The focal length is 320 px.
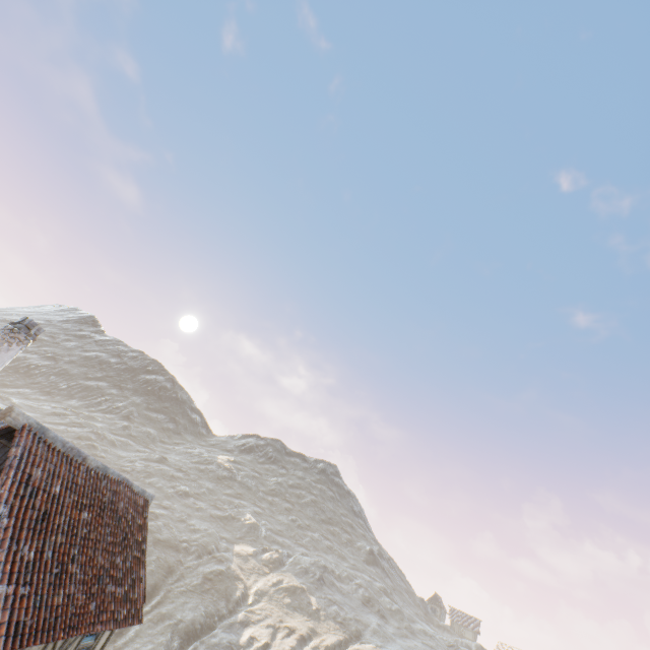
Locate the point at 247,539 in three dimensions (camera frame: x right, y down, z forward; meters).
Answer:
(-13.09, 36.19, 54.75)

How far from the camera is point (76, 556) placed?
814 centimetres

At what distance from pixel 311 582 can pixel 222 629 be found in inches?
850

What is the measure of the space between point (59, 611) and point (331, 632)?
45.1 m

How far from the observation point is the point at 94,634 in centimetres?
902

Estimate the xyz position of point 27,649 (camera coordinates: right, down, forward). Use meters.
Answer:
(-6.21, 6.79, 6.80)

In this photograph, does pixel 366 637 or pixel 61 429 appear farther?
pixel 61 429

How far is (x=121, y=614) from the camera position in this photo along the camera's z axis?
947 cm

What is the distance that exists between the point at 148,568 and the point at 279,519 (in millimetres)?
41165

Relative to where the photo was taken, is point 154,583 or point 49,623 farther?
point 154,583

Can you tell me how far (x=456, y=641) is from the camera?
7988 cm

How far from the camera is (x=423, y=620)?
69812mm

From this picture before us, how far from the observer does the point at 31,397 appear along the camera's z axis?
2933 inches

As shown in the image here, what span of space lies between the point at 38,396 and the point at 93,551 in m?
91.1

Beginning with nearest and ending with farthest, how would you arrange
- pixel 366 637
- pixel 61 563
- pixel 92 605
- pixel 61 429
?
pixel 61 563, pixel 92 605, pixel 366 637, pixel 61 429

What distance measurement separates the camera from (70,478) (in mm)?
8383

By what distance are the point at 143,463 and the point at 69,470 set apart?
65997mm

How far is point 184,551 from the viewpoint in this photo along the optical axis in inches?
1633

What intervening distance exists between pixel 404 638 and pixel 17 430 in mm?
62576

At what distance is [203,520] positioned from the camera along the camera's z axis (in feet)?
173

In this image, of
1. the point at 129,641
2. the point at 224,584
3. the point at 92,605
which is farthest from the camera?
the point at 224,584

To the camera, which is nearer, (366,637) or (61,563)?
(61,563)

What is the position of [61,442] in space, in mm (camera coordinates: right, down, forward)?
(-6659, 2964, 8211)
